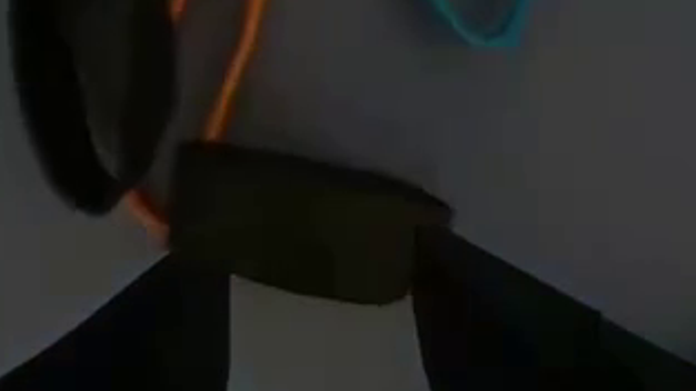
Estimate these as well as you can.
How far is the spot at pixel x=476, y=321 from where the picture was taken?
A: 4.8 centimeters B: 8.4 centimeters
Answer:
B
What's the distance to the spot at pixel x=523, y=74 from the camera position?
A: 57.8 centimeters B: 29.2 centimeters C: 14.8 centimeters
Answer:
C
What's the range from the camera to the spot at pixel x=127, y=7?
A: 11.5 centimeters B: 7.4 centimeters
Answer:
A
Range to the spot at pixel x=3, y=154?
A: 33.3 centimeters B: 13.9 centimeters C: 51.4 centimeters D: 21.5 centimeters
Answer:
B
